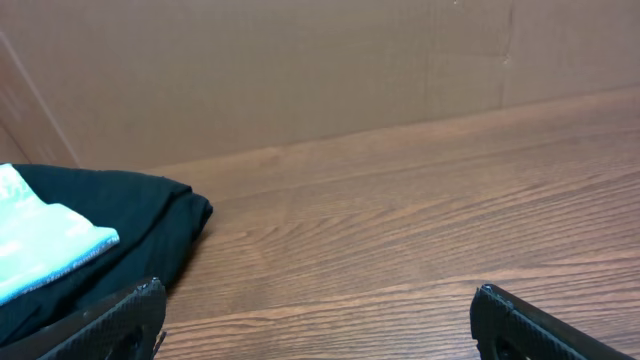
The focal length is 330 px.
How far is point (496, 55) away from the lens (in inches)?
22.34

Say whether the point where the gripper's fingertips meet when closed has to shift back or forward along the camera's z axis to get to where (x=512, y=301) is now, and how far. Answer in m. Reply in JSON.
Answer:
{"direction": "back", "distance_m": 0.017}

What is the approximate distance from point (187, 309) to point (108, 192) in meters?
0.170

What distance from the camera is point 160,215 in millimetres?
347

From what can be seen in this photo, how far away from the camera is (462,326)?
0.252m

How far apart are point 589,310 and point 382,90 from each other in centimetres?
43.5

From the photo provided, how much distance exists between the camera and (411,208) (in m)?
0.390

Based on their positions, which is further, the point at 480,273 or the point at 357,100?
the point at 357,100

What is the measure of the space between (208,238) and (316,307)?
0.591ft

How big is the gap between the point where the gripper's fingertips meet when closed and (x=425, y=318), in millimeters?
204

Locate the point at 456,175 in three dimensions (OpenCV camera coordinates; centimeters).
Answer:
(18.2, -0.7, 43.5)

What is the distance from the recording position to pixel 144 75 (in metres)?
0.537

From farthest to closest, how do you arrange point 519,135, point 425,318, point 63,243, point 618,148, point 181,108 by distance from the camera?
point 181,108 → point 519,135 → point 618,148 → point 63,243 → point 425,318

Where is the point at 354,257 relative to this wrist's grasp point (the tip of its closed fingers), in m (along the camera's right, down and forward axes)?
(0.036, 0.045, 0.240)

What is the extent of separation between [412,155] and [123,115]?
0.498 metres

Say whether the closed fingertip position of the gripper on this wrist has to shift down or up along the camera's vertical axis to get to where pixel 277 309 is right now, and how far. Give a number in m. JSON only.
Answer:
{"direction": "down", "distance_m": 0.082}

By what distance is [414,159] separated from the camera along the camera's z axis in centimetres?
49.1

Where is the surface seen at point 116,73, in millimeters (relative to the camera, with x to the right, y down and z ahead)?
(-338, -178, 532)

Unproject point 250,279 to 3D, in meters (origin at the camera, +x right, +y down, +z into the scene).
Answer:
(-0.071, 0.100, 0.329)

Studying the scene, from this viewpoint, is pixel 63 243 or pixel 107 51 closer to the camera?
pixel 63 243

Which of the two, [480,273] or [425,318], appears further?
[480,273]

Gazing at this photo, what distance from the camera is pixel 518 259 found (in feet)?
0.982

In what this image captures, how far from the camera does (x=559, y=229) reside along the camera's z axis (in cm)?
32.3

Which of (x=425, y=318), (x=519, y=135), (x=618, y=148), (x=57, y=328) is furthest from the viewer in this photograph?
(x=519, y=135)

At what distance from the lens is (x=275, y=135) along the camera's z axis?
0.606m

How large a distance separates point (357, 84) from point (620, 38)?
47.4 cm

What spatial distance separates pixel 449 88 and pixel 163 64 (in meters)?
0.497
